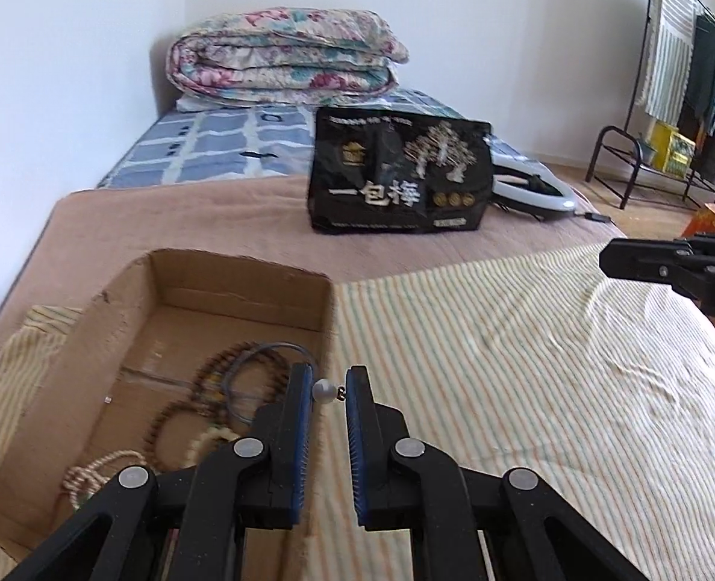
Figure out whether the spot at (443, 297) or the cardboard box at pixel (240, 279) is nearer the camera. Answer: cardboard box at pixel (240, 279)
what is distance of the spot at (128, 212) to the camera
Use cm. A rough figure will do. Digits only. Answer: 44
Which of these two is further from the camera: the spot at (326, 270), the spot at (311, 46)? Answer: spot at (311, 46)
